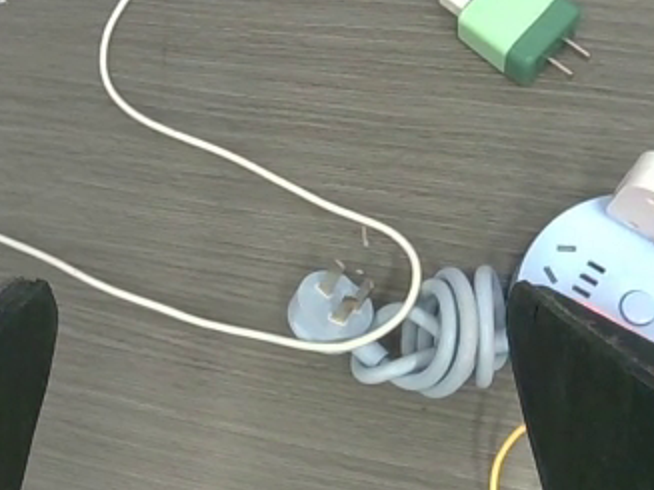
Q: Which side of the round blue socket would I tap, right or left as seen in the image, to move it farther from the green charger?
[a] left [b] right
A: a
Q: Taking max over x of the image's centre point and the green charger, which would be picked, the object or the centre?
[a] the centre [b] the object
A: b
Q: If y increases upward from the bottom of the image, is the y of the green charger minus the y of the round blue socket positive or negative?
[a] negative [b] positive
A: b
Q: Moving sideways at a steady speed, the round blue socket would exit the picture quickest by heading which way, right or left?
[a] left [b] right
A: b
